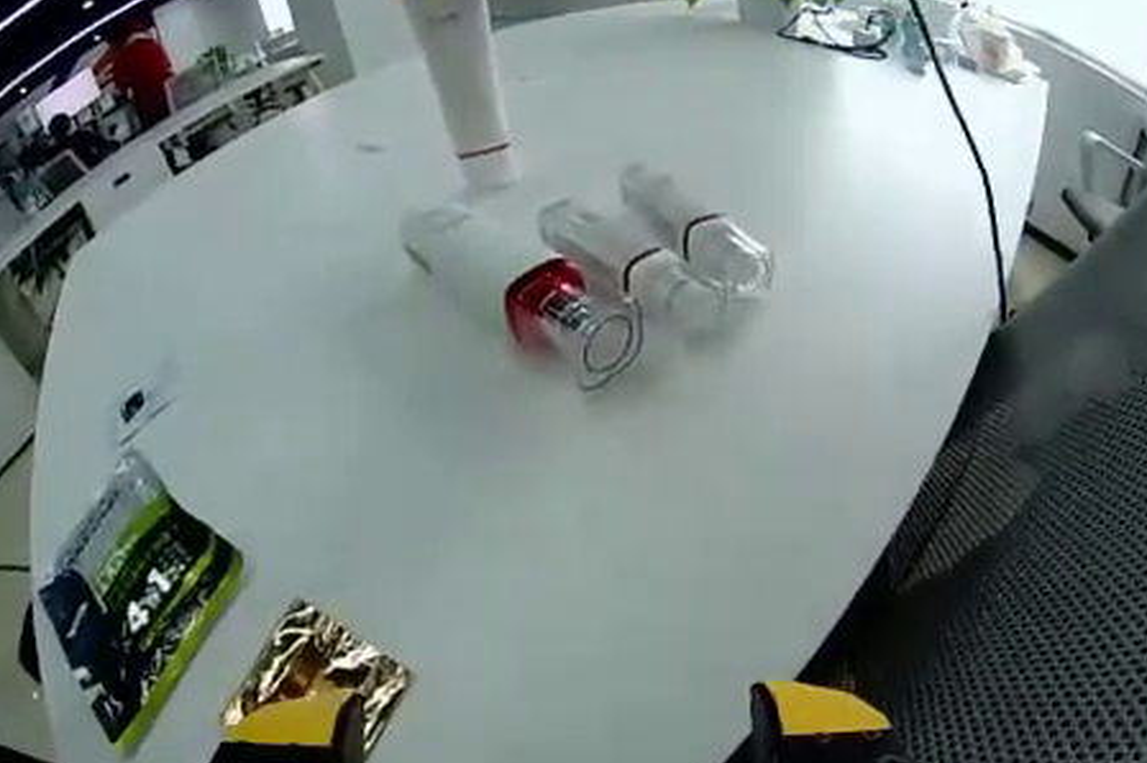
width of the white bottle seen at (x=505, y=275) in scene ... 43 mm.
